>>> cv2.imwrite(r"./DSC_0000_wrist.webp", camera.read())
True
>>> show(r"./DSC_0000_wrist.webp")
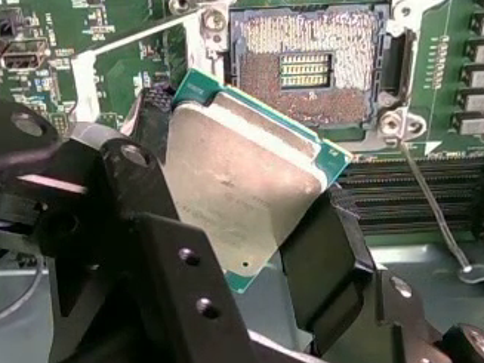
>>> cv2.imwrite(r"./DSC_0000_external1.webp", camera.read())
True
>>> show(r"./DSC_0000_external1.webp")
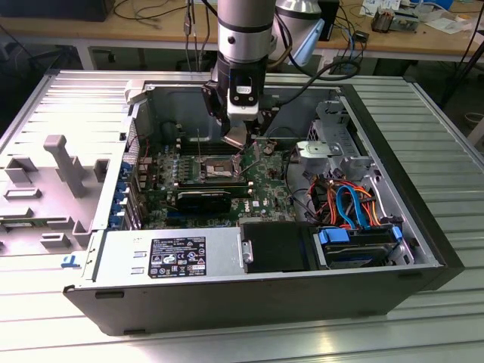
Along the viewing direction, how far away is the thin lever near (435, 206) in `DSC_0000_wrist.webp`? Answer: 0.274 meters
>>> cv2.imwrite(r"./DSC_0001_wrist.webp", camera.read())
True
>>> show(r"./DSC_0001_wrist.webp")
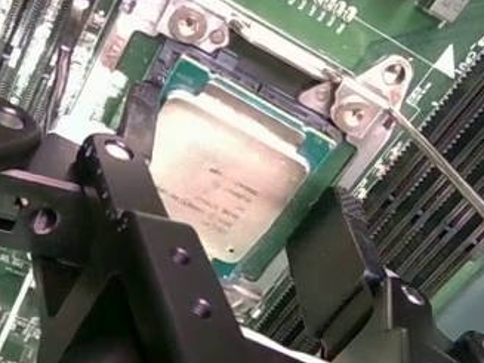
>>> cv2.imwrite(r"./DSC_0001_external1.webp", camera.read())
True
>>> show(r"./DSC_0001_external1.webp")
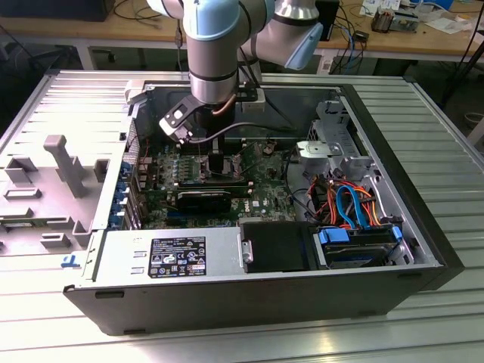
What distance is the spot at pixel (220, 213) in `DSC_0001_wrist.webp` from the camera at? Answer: 0.157 meters
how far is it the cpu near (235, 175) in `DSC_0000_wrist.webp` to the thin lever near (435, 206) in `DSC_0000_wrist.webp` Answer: 0.155 meters
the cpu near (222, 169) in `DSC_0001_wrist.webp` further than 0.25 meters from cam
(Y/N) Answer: N
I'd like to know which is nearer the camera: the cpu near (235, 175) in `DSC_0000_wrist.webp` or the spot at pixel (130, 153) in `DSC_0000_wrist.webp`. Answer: The spot at pixel (130, 153) in `DSC_0000_wrist.webp`
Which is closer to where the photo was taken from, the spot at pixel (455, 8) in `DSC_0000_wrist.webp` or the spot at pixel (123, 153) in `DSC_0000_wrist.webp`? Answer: The spot at pixel (123, 153) in `DSC_0000_wrist.webp`
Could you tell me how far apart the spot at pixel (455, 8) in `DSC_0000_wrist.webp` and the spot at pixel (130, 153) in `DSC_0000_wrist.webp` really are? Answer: 0.161 meters
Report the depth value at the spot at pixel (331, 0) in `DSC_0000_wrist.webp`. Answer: 0.222 meters
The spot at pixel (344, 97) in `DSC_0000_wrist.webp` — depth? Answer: 0.241 meters
